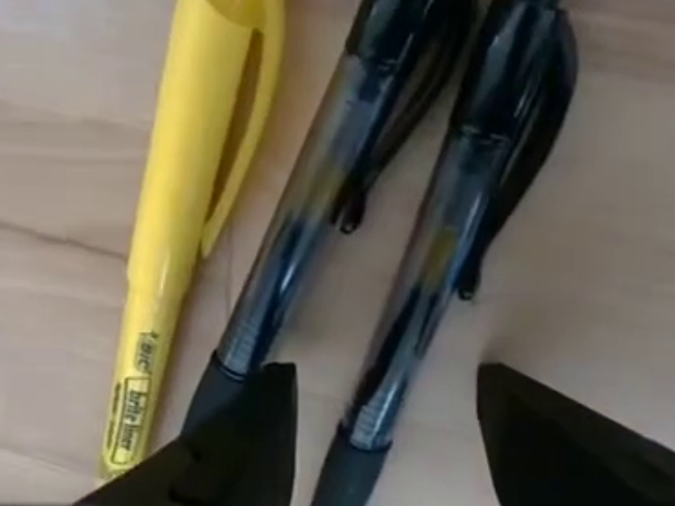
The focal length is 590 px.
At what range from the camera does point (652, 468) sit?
64mm

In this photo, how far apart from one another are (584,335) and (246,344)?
0.182 ft

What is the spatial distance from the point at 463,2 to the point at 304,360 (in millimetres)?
63

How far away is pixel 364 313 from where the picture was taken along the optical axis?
3.91 inches

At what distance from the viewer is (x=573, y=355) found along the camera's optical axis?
0.094 m

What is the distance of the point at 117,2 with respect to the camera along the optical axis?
0.282 feet

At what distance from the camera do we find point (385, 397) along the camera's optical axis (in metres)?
0.102

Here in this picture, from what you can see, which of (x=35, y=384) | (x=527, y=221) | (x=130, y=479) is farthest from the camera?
(x=35, y=384)

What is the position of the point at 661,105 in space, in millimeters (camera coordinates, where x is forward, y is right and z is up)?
(76, 41, 19)

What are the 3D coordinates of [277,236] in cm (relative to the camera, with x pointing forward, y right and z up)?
(9.4, -1.0, 0.2)

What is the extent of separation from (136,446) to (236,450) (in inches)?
2.33

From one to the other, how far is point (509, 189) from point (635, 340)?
3.2 centimetres

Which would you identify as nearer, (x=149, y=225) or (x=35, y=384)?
(x=149, y=225)

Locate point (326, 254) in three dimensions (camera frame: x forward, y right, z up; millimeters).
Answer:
(96, -2, 0)

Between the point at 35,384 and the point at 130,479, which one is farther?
the point at 35,384

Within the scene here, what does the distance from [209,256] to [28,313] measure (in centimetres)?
4.4

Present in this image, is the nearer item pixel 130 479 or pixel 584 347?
pixel 130 479

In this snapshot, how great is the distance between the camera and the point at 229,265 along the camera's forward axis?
0.101 meters

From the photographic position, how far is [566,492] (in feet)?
0.239

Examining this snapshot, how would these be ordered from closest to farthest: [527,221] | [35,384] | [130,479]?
[130,479] → [527,221] → [35,384]

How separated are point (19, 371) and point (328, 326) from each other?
0.236 ft

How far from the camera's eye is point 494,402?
3.75 inches

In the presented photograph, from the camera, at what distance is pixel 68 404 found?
0.127 meters
